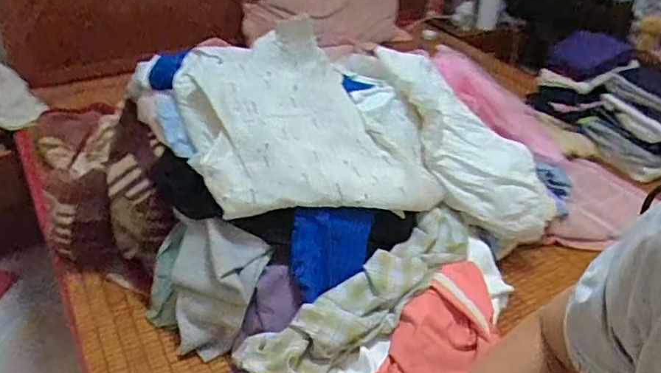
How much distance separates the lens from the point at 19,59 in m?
2.066

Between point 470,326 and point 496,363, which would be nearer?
point 496,363

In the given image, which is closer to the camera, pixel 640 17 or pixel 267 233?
pixel 267 233

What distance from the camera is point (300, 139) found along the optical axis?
1.063 metres

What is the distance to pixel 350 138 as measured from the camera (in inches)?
44.00

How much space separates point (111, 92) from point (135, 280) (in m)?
1.193

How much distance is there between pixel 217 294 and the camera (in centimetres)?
103.2

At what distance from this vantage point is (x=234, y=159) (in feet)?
3.343

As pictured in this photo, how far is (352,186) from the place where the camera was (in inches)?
41.60

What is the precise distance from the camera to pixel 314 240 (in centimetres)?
103.4

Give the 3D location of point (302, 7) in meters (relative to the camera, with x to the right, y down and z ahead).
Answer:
(-0.115, -0.722, 2.244)

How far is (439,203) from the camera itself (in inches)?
46.09

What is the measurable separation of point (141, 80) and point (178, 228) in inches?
12.53

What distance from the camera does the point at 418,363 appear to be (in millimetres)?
982

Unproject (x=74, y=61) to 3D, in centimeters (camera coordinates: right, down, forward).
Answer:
(-95.1, -46.2, 206.6)

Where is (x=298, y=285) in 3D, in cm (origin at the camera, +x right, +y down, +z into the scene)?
(-6.0, 18.4, 103.2)

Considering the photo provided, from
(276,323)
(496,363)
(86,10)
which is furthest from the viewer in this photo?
(86,10)

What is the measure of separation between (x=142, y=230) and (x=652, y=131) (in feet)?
4.465

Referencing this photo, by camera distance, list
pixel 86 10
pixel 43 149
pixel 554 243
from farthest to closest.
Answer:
1. pixel 86 10
2. pixel 43 149
3. pixel 554 243

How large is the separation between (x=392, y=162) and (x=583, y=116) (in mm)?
893

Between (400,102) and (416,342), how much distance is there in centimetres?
53.0

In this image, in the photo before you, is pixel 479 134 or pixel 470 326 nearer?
pixel 470 326

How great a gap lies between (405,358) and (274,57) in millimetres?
633
